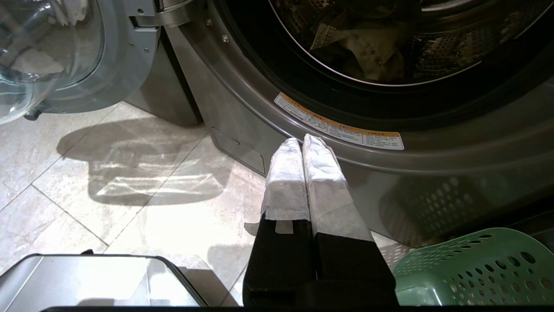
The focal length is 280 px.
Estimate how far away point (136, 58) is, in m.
0.438
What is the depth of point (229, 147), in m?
0.763
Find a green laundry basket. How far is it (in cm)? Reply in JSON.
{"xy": [475, 268], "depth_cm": 54.5}
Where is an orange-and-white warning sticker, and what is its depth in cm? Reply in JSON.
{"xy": [339, 127], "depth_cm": 49.4}
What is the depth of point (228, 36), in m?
0.463
